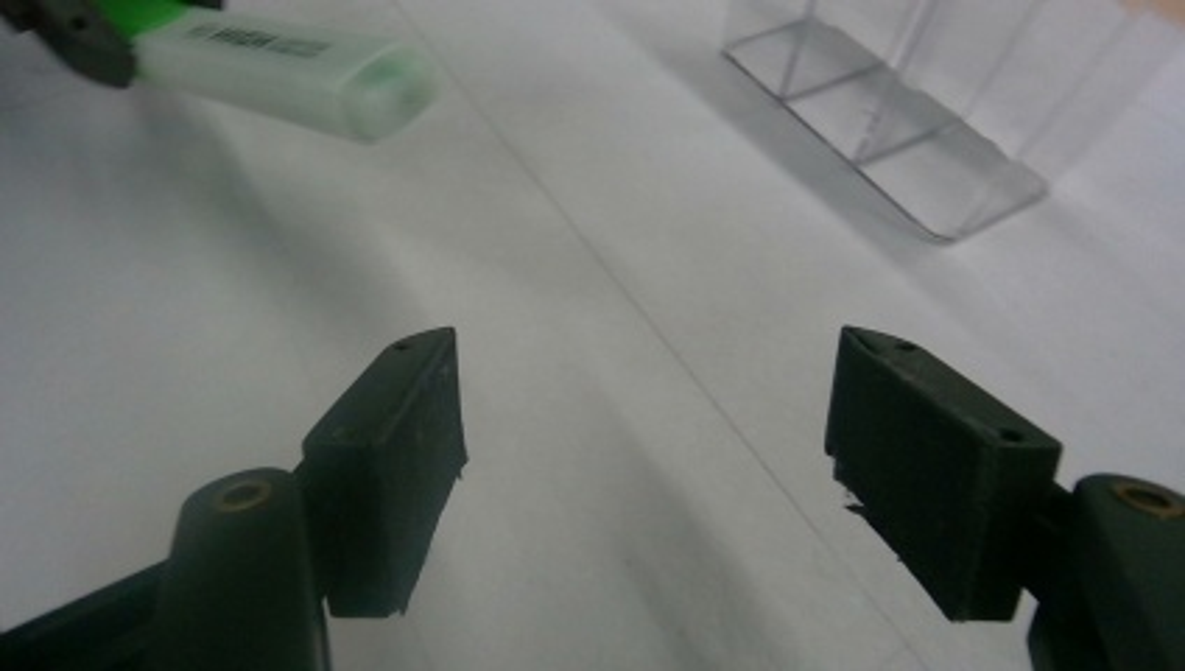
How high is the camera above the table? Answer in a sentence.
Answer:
It's 5.9 in up.
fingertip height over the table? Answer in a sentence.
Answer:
I'd estimate 2.1 in.
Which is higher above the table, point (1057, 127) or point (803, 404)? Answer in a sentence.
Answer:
Point (1057, 127) is higher.
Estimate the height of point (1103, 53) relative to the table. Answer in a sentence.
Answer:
It's 2.2 in up.
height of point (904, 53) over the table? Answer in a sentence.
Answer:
It's 1.8 in up.
